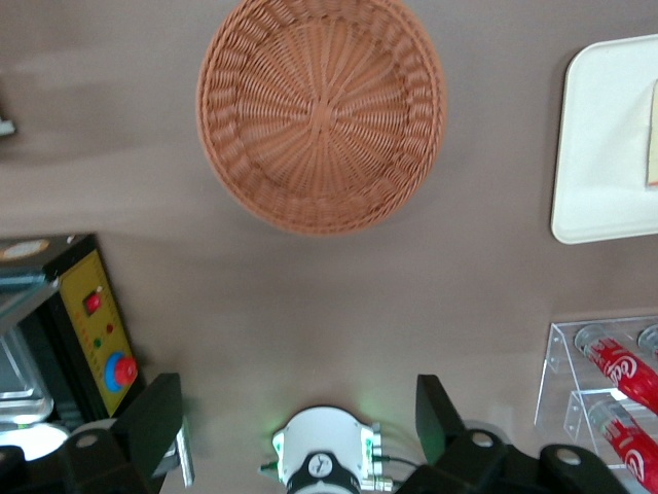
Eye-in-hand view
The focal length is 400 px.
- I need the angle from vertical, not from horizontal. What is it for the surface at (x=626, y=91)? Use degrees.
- 90°.
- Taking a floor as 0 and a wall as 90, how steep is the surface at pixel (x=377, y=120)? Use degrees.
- 1°.
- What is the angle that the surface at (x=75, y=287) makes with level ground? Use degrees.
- 88°.
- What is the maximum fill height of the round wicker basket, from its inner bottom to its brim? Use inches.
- 1.8in.
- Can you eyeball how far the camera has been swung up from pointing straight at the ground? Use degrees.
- 23°.
